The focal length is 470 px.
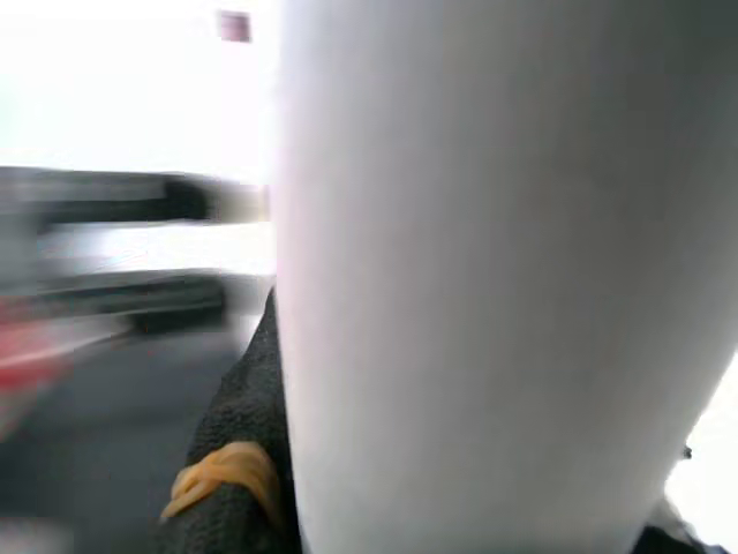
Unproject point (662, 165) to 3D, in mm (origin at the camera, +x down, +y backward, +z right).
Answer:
(-11, -47, 30)

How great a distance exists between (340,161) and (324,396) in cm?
3.2

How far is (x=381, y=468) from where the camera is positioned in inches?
2.58

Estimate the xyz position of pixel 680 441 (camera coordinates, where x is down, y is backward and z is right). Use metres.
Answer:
(0.024, -0.066, 0.045)

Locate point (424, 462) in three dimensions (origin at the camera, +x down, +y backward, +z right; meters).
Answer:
(0.026, -0.063, 0.008)

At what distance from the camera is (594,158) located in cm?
4.7

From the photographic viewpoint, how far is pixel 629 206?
0.157ft

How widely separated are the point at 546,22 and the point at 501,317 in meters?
0.032

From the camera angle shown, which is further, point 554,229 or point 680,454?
point 680,454

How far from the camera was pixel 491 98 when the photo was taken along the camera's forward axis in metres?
0.048

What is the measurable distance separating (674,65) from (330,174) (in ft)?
0.121

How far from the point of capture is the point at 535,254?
0.160ft

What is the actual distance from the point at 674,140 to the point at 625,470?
4.4 cm

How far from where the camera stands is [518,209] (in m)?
0.048

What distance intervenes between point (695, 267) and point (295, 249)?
47 millimetres

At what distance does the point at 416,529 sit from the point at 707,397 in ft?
0.147

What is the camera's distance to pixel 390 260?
0.170 ft

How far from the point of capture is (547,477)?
0.061 metres

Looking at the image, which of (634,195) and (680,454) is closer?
(634,195)

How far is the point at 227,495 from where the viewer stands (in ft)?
0.216
